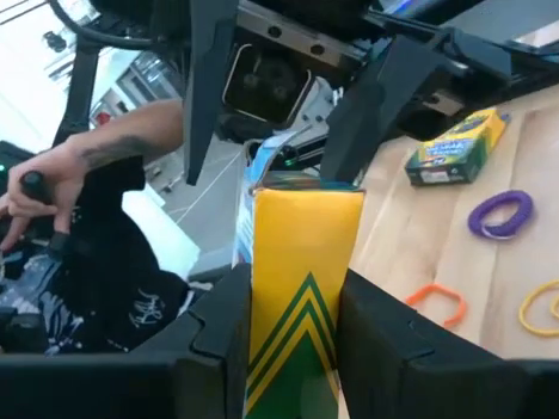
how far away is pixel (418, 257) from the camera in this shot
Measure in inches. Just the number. 14.7
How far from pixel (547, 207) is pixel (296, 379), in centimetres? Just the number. 32.6
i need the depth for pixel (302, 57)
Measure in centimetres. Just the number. 18.0
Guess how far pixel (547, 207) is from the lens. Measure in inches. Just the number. 12.9
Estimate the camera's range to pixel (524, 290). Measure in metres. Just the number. 0.282
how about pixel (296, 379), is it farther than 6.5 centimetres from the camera Yes
